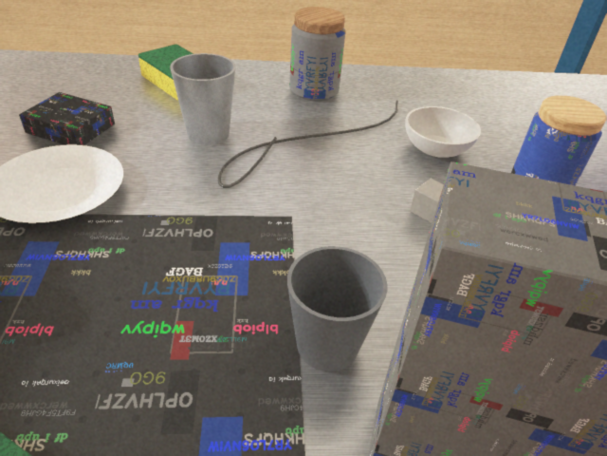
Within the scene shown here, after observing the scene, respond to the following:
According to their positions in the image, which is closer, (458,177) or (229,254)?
(458,177)

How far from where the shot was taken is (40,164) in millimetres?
578

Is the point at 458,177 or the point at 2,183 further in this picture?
the point at 2,183

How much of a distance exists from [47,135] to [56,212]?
0.16 m

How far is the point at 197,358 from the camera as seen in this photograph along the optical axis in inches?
16.02

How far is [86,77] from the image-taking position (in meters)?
0.77

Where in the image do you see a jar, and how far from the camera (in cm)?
[561, 140], 54.1 cm

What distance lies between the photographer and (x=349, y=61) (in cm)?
272.5

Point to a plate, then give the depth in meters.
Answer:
(57,182), 0.562 meters

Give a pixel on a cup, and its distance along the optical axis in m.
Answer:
[334, 294], 0.423 m

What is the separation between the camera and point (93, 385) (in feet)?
1.26

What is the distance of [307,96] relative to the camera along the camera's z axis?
745 mm

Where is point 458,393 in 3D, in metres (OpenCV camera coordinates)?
(0.077, 0.082, 0.247)

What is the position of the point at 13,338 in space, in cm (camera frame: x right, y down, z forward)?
(-23.9, 9.1, 41.1)

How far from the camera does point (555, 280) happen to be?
0.614ft

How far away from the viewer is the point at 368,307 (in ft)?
1.31

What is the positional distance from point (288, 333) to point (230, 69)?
1.166ft

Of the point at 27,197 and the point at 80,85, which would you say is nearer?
the point at 27,197

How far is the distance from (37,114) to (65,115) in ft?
0.11

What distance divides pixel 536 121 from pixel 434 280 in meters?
0.44
